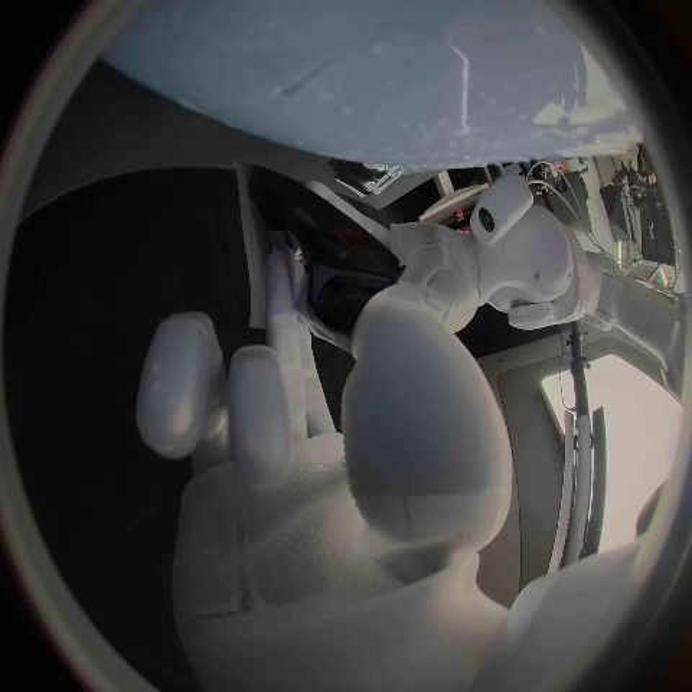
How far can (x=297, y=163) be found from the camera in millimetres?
238

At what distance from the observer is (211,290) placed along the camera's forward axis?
445 millimetres

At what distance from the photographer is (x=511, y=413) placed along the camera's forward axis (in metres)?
1.624

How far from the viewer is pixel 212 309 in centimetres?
44.4

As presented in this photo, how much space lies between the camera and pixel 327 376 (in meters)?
0.738

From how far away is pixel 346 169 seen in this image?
0.278 metres
